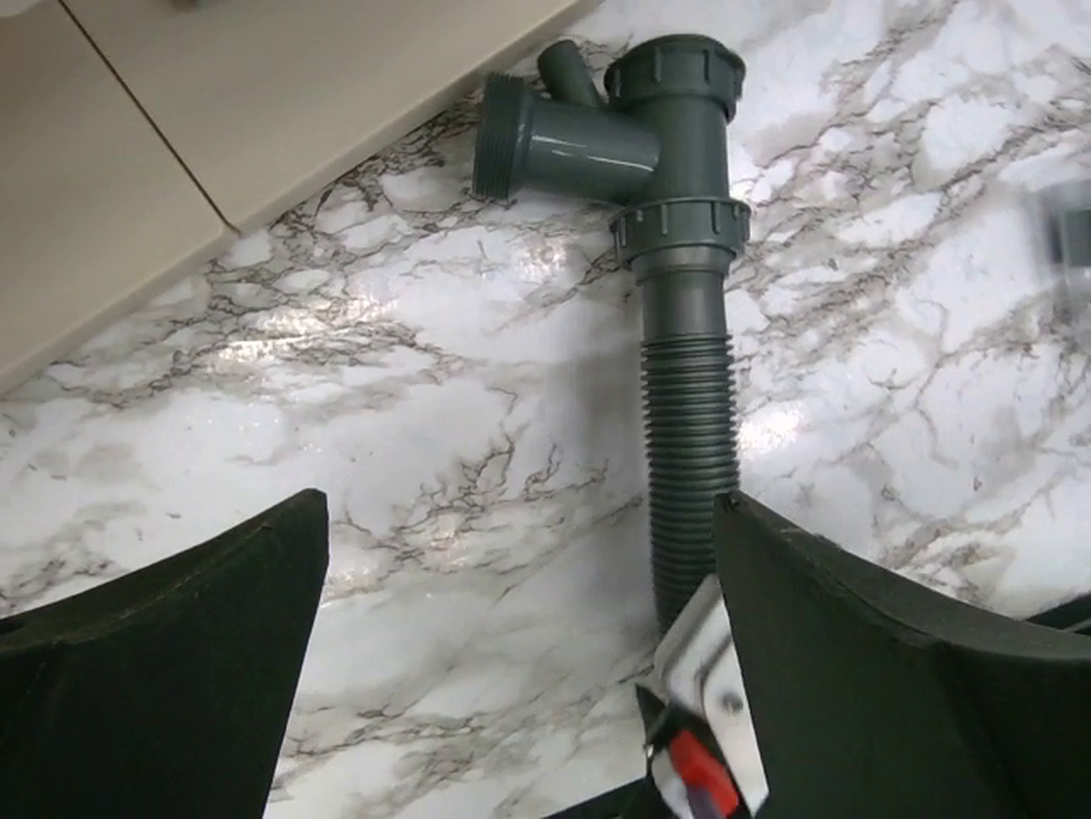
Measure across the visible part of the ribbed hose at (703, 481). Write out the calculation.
True size ≈ 4.1 cm
Edge pixels: (649, 484), (736, 480)
Size in pixels = √((736 - 649)² + (484 - 480)²) = 87 px
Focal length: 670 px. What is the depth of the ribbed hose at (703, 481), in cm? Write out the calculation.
Depth = focal length × true size / size in pixels = 670 × 4.1 / 87 = 31.6 cm
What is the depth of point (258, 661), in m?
0.111
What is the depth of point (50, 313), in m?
0.288
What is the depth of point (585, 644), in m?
0.392
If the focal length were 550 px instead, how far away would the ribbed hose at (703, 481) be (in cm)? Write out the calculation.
Depth = focal length × true size / size in pixels = 550 × 4.1 / 87 = 25.9 cm
